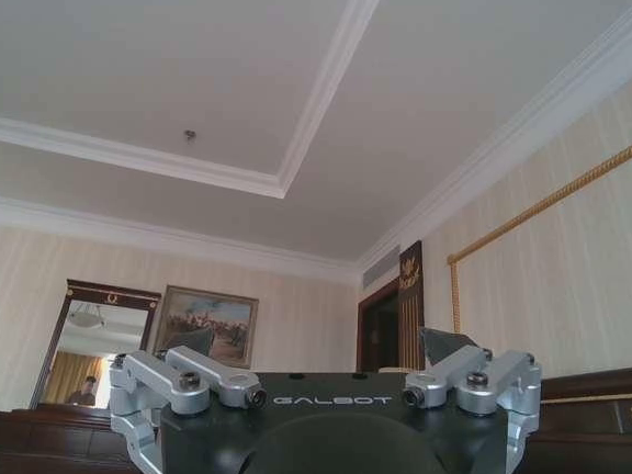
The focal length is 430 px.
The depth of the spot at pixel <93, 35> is 2074 mm.
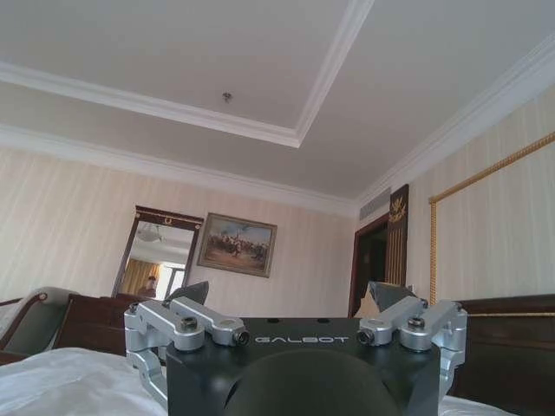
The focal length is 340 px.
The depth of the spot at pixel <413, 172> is 2983 mm.
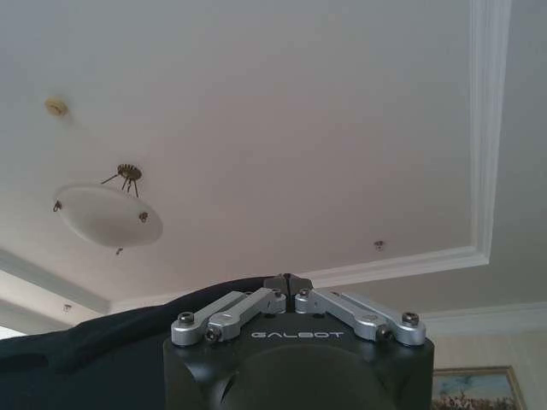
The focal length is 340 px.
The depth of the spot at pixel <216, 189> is 2153 mm.
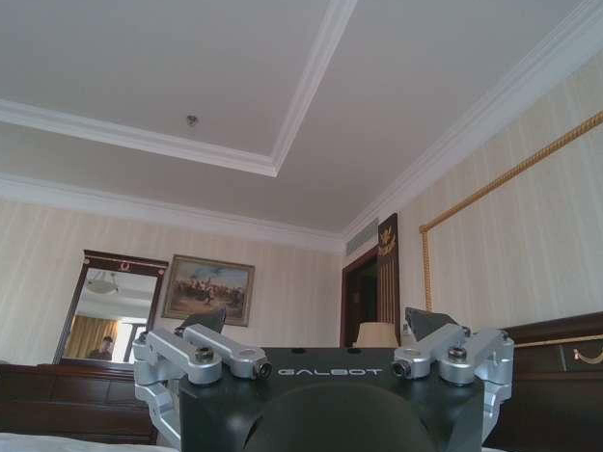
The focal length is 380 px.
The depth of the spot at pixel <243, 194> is 3484 mm.
